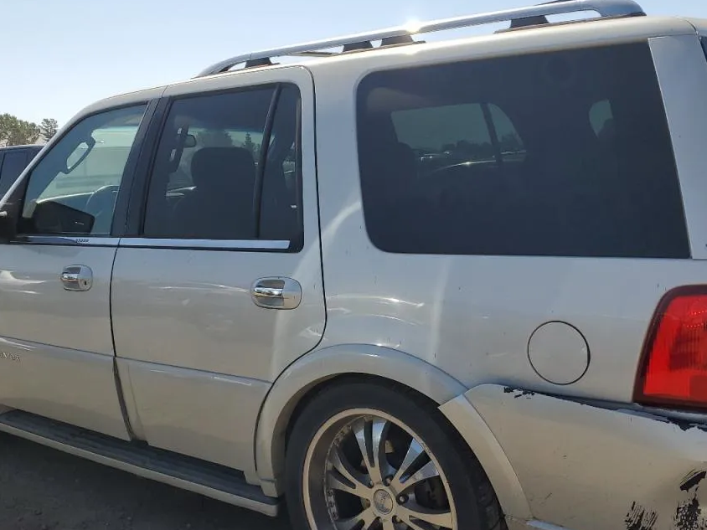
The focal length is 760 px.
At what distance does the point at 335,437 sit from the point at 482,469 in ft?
1.98

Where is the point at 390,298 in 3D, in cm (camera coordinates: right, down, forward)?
(12, 11, 243)

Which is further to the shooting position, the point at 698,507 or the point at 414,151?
the point at 414,151

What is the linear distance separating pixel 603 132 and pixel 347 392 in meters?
1.16

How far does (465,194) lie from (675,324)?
0.75 m

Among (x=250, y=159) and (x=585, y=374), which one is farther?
(x=250, y=159)

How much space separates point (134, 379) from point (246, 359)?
69cm

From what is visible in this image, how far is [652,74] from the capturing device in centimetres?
206

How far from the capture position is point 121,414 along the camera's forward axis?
3.34 metres

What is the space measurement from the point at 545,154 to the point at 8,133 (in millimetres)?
76639

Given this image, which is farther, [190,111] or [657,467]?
[190,111]

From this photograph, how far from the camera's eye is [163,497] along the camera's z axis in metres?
3.77

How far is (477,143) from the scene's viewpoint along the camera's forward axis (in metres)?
2.39

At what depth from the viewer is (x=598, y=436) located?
79.6 inches

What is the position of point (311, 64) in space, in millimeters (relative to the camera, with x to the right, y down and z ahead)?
(-154, -738, 2854)

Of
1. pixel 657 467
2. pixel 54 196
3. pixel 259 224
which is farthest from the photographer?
pixel 54 196

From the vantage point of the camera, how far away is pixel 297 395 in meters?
2.67

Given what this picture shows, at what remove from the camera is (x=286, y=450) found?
9.32 ft

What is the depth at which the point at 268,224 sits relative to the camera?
111 inches

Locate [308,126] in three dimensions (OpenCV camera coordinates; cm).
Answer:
(-16, -50, 276)

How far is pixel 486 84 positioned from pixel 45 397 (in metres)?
2.62

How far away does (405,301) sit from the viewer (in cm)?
239

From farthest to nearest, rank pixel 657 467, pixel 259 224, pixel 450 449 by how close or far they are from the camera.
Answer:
pixel 259 224
pixel 450 449
pixel 657 467
